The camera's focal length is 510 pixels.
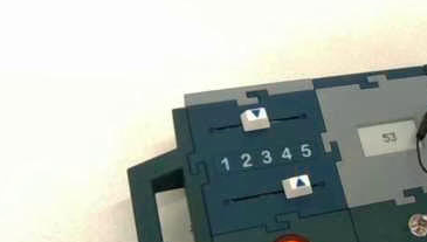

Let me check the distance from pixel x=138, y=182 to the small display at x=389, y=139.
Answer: Close to 0.19 meters.
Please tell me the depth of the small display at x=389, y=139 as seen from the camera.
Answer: Maybe 0.38 meters.
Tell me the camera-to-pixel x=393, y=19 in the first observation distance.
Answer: About 0.54 meters from the camera.
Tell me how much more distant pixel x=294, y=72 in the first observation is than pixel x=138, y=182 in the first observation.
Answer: Just about 0.14 meters.
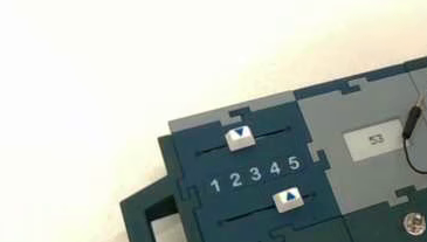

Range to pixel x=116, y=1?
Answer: It's 0.56 meters away.
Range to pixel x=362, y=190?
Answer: About 0.36 meters from the camera.
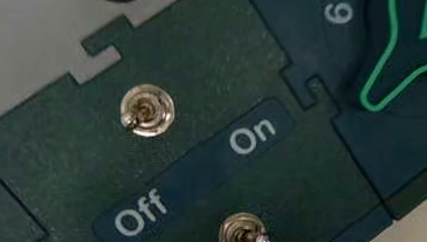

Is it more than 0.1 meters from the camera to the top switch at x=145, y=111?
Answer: Yes
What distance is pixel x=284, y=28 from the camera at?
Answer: Its depth is about 0.20 meters.
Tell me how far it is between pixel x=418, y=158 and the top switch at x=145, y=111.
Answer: The distance is about 0.11 meters.
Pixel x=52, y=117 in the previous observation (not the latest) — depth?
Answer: Roughly 0.50 meters.
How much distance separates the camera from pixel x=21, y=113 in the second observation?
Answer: About 0.51 meters from the camera.
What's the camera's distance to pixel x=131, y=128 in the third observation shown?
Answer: 0.20 meters.
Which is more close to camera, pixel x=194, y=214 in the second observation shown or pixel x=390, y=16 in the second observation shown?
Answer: The nearer one is pixel x=194, y=214 in the second observation shown.
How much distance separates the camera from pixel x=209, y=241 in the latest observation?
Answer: It's 0.20 meters away.
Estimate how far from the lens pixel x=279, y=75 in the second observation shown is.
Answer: I'd estimate 0.51 meters.
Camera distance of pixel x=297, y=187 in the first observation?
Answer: Looks like 0.35 meters.
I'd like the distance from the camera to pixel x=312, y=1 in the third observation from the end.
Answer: I'd estimate 0.54 meters.
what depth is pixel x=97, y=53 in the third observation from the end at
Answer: It's about 0.51 meters away.
